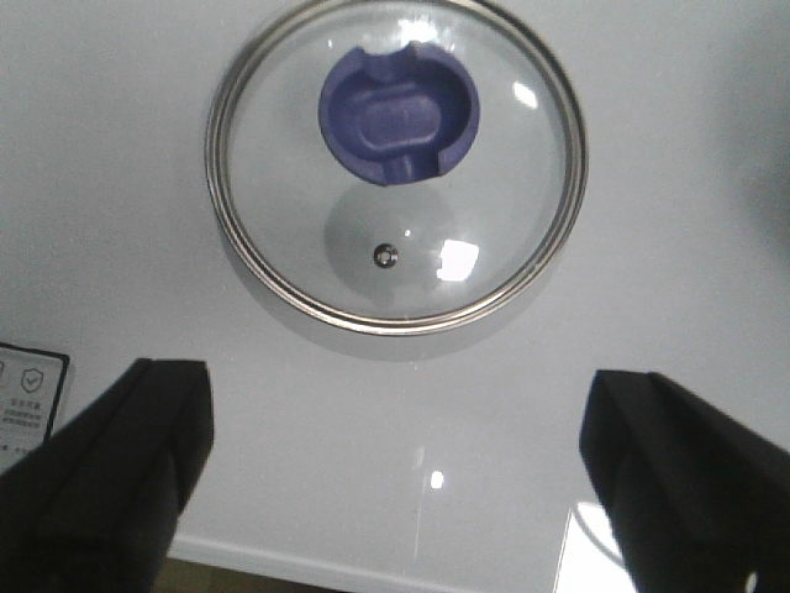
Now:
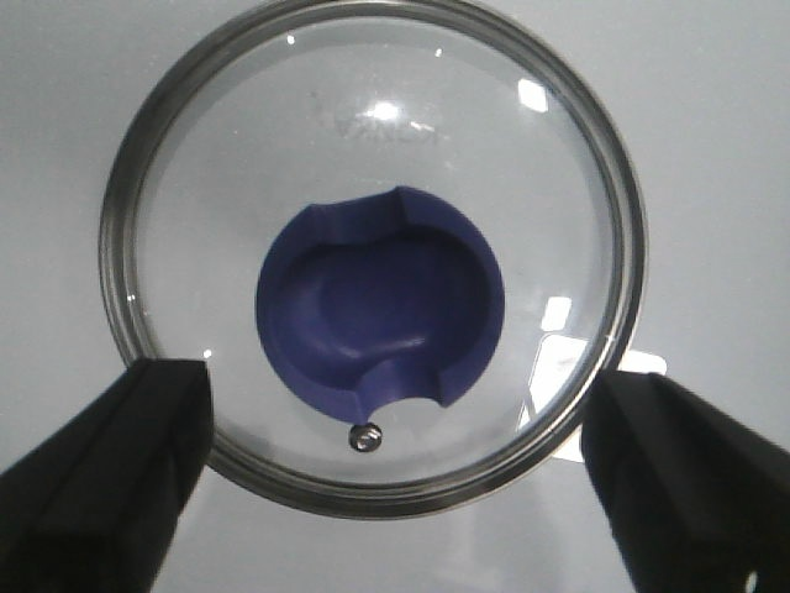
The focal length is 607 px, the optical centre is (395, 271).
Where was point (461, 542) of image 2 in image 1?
[461, 379]
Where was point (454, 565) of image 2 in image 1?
[456, 399]
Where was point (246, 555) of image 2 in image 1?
[288, 382]
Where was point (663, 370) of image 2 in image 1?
[612, 238]
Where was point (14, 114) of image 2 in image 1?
[164, 54]
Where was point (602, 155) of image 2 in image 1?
[553, 81]
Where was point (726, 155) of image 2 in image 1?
[640, 85]
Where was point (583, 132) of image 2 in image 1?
[539, 68]
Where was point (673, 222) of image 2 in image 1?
[608, 130]
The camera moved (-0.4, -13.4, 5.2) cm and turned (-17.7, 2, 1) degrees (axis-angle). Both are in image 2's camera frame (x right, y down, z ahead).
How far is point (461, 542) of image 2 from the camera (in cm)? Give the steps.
Match in image 1: (461, 379)
Lens distortion: small
With the camera's turn undone = (461, 379) rotated by (17.7, -2, -1) degrees = (439, 189)
Disparity in y = 189 - 542 = -353 px
Pixels from centre = 189 - 271 = -82 px
Depth = (focal length * move down - pixels from centre * move ahead) / disparity = (607 * (-13.4) - (-82) * 5.2) / (-353) = (-8133.8 - (-426.4)) / (-353) = -7707.4 / (-353) = 21.8 cm
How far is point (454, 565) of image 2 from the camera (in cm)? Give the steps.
Match in image 1: (456, 399)
Lens distortion: small
With the camera's turn undone = (456, 399) rotated by (17.7, -2, -1) degrees = (434, 208)
Disparity in y = 208 - 565 = -357 px
Pixels from centre = 208 - 271 = -63 px
Depth = (focal length * move down - pixels from centre * move ahead) / disparity = (607 * (-13.4) - (-63) * 5.2) / (-357) = (-8133.8 - (-327.6)) / (-357) = -7806.2 / (-357) = 21.9 cm
